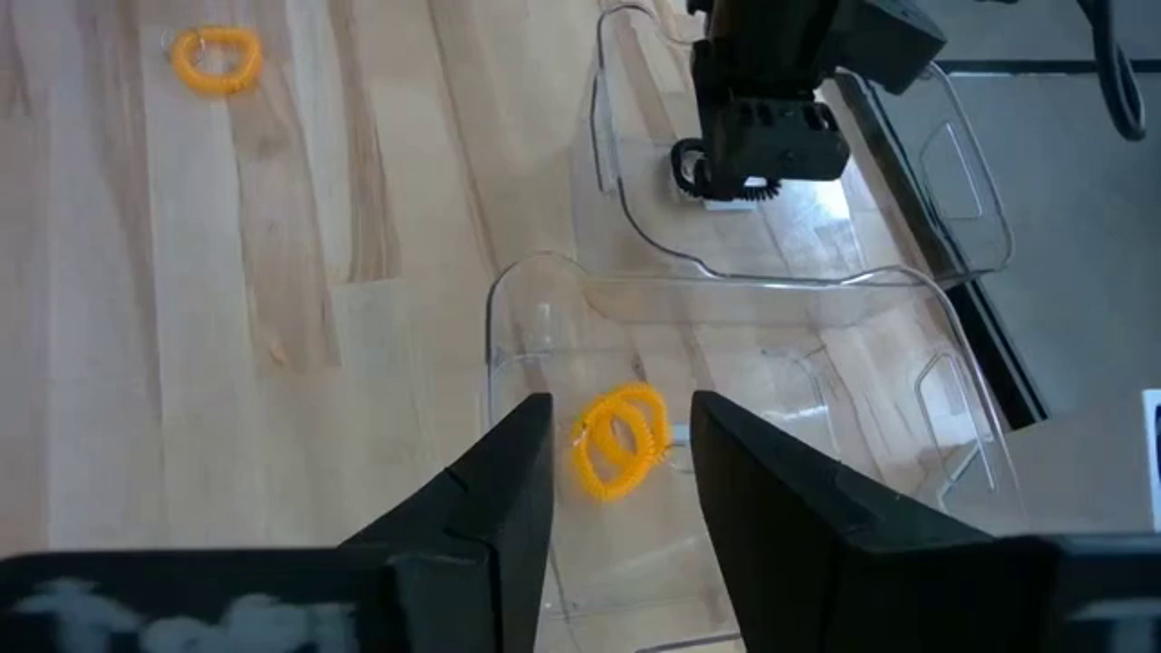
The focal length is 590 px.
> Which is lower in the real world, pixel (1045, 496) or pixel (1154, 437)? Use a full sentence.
The one that's lower is pixel (1045, 496).
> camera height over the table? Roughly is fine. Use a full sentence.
The camera is 33 cm above the table.
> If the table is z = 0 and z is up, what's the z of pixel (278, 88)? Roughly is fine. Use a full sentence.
Measured up from the table, pixel (278, 88) is at 0 cm.
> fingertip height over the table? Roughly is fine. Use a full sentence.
The fingertips are 23 cm off the table.
